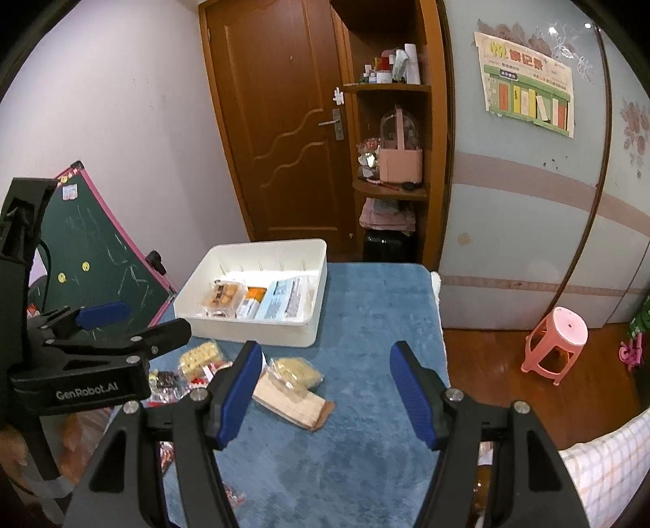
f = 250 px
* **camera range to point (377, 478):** 10.2 in
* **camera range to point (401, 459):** 10.8 in
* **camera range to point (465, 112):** 21.5 in
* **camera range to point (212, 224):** 56.9 in
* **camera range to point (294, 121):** 49.2 in
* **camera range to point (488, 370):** 38.4 in
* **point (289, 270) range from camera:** 24.7 in
